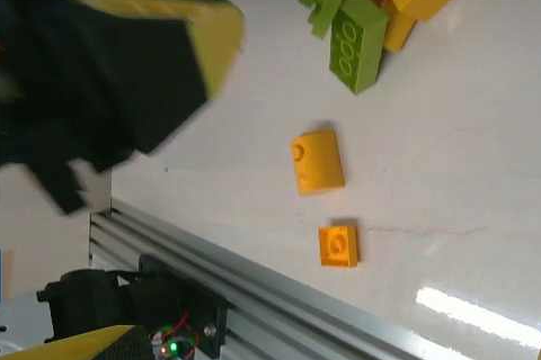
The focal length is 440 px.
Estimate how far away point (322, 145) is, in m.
0.343
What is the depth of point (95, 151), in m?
0.174
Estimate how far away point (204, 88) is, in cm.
18.2
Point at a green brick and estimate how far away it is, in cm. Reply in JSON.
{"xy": [360, 21], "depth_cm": 27.1}
